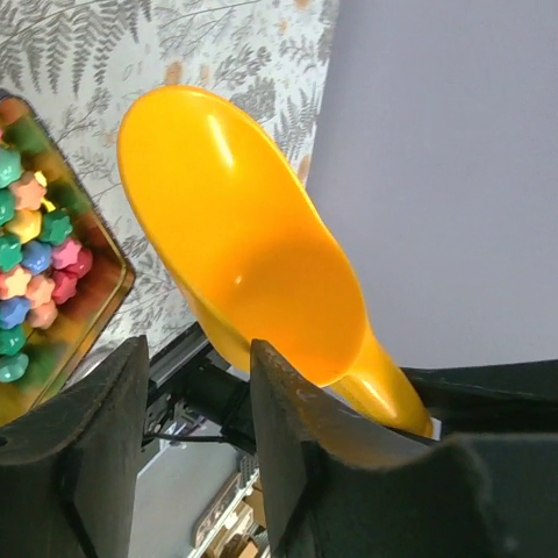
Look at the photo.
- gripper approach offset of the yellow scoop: 5 centimeters
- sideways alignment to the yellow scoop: right by 2 centimeters
